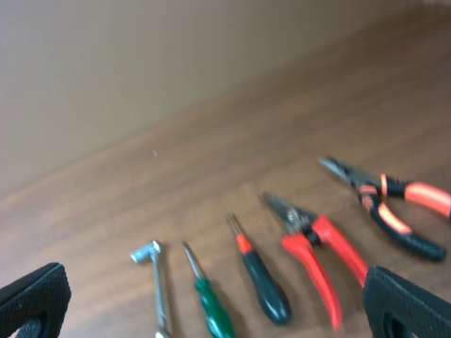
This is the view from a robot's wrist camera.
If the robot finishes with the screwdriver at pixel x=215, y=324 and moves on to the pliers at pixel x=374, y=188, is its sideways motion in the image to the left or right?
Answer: Right
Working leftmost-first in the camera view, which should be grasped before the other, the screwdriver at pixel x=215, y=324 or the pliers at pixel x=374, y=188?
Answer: The screwdriver
